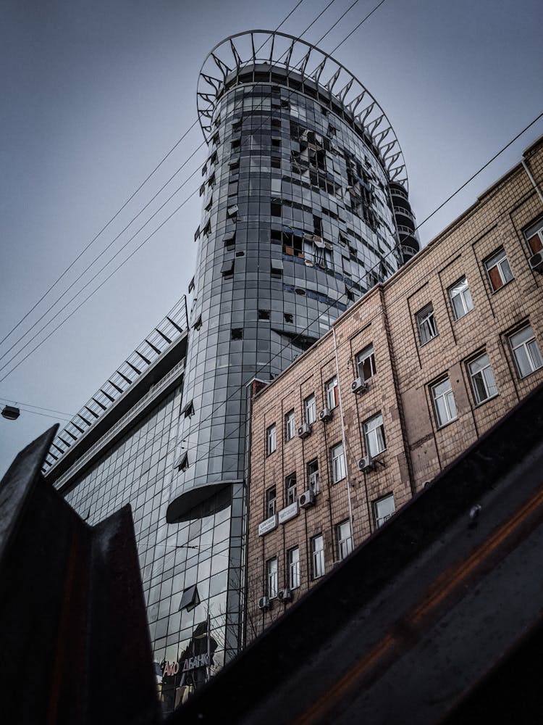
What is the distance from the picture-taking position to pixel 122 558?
12.4ft

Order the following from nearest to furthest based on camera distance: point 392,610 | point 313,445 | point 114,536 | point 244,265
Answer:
1. point 392,610
2. point 114,536
3. point 313,445
4. point 244,265

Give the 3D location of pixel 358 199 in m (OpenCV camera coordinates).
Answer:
(7.89, -14.88, 47.66)

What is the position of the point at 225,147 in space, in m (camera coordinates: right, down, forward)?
(-4.15, -19.36, 47.16)

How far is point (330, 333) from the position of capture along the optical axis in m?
22.0

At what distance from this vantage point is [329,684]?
119 inches

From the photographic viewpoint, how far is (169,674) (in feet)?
79.4

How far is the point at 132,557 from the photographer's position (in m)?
3.82

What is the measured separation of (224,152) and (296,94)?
1275 centimetres

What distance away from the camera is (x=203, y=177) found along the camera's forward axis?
49781mm

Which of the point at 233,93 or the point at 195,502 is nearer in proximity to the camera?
the point at 195,502

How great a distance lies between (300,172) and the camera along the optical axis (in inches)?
1754

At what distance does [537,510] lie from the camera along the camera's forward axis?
10.8 feet

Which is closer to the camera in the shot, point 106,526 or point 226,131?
point 106,526

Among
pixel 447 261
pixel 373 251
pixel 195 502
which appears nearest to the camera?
pixel 447 261

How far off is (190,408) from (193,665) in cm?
1321

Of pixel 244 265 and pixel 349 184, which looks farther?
pixel 349 184

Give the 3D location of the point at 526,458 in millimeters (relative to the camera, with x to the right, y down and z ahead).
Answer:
(1718, 646, 3520)

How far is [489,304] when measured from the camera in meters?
15.2

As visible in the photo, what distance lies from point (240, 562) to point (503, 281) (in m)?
16.5

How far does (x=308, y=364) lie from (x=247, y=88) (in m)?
41.4

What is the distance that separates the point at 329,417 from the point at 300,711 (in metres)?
17.4

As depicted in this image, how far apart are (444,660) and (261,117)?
171ft
